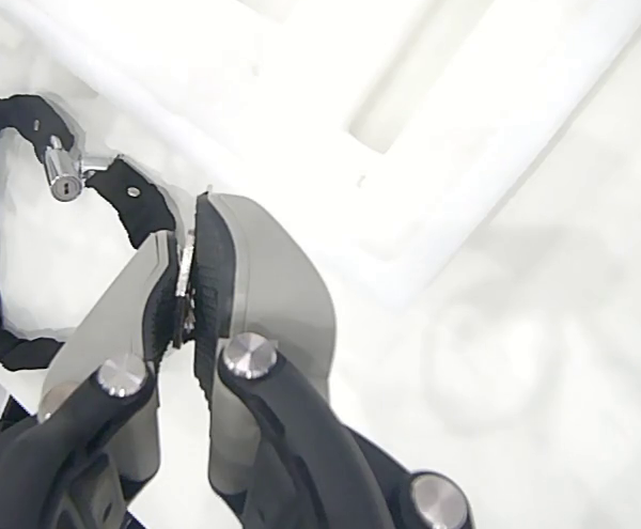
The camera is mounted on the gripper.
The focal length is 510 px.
Let me know the depth of the spot at (x=542, y=10). I need it in cm.
roughly 20.6 centimeters
How long would a straight line from the spot at (x=542, y=10) to the spot at (x=268, y=310) be? I need it in cm.
roughly 17.6 centimeters
distance camera the spot at (x=48, y=240)
I need it in cm.
roughly 33.8 centimeters
Is it the case that the spot at (x=620, y=191) lies farther from the camera than the spot at (x=268, y=310)?
yep
Work out how far the spot at (x=533, y=84) is from the camera's viewpoint. I need it in cm.
roughly 20.9 centimeters
How far from the camera would you say the spot at (x=506, y=139) is? I need it in cm.
roughly 21.4 centimeters
